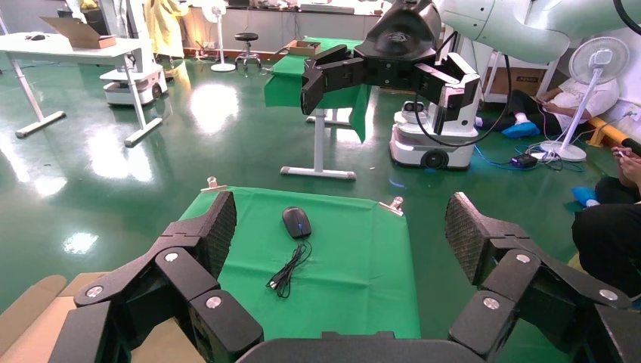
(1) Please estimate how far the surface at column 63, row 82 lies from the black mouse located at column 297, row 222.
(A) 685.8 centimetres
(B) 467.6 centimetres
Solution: B
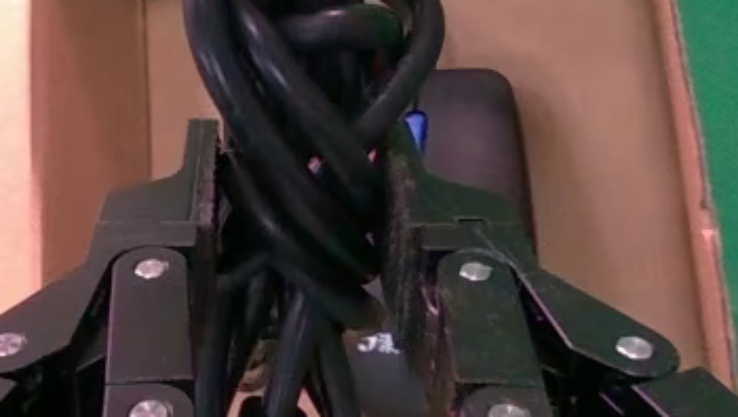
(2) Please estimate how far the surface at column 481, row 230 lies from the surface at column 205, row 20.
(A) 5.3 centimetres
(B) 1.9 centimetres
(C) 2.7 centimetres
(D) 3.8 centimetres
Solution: A
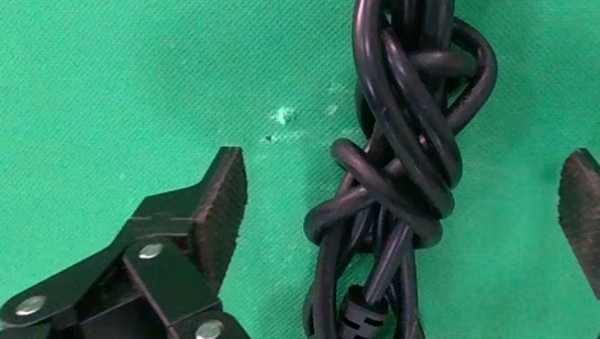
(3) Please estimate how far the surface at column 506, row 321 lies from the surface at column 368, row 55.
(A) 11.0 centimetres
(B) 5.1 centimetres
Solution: A
